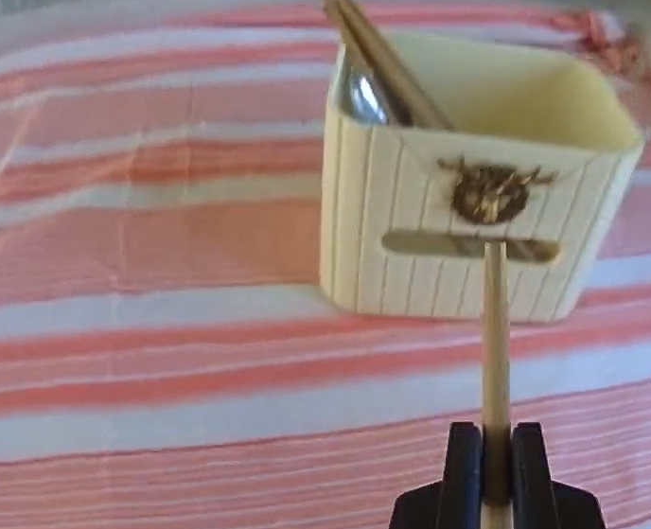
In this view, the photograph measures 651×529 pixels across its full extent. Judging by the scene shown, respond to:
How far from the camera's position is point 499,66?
0.35 meters

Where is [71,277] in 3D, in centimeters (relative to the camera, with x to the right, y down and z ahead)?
(-16.6, 0.7, 35.2)

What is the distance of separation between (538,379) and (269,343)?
0.494 ft

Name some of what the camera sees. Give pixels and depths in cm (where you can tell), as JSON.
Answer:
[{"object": "cream ribbed utensil holder", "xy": [477, 196], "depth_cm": 27.1}, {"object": "pink-and-white striped cloth", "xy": [70, 385], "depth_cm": 29.6}, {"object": "wooden chopstick", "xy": [493, 347]}]

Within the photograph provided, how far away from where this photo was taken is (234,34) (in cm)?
59.6

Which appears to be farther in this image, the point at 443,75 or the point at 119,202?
the point at 119,202

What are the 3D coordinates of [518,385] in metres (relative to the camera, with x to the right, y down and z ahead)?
(0.102, 0.066, 0.298)

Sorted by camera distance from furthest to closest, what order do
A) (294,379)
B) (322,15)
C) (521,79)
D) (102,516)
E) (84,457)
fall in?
1. (322,15)
2. (521,79)
3. (294,379)
4. (84,457)
5. (102,516)

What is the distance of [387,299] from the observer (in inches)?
12.88

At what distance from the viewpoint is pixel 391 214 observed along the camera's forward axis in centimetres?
28.6

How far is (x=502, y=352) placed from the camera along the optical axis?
136mm

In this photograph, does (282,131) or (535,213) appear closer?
(535,213)

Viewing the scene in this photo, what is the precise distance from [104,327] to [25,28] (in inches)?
18.64

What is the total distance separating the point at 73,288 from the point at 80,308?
1.9cm

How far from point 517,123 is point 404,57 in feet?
0.28

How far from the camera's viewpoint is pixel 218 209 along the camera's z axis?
403 millimetres

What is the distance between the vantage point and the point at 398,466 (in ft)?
0.87

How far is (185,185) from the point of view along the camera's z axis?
0.42m
